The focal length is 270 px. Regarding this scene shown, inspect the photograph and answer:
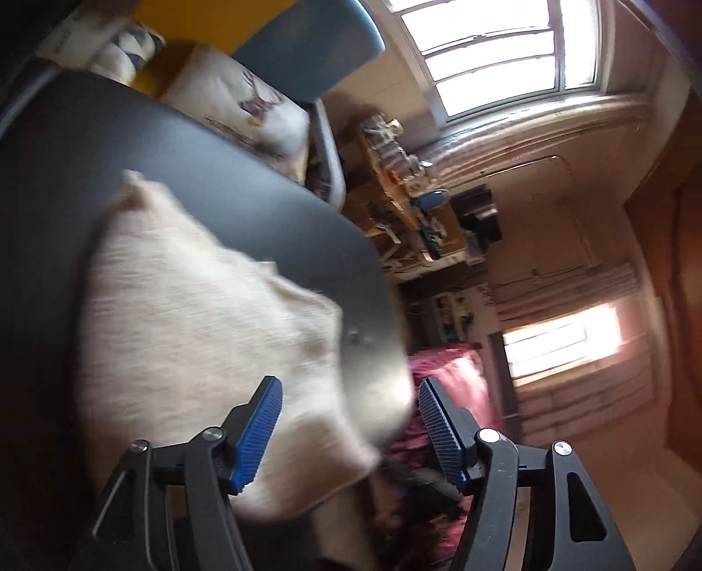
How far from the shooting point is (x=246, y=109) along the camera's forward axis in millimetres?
517

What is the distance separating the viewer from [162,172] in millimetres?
232

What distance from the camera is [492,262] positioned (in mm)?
2580

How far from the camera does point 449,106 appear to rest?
1191mm

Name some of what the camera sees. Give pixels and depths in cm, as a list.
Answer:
- black padded seat [184,175]: 26.4 cm

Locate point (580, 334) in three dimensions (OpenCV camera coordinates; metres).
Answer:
(2.414, 0.283, 2.063)

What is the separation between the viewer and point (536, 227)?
7.561 ft

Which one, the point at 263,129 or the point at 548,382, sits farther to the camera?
the point at 548,382

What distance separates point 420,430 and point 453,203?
76.71 inches

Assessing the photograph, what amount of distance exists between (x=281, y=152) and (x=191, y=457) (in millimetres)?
792

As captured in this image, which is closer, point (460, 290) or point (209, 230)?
point (209, 230)

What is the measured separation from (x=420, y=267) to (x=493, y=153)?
1.168 meters

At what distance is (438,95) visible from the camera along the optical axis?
3.559 ft

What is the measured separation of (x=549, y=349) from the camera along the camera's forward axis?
2.257m

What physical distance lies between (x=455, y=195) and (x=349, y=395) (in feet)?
6.947

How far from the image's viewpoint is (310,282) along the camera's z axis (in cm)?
45.1

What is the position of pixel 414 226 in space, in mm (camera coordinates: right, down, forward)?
(342, -435, 1388)

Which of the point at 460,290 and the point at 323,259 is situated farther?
the point at 460,290
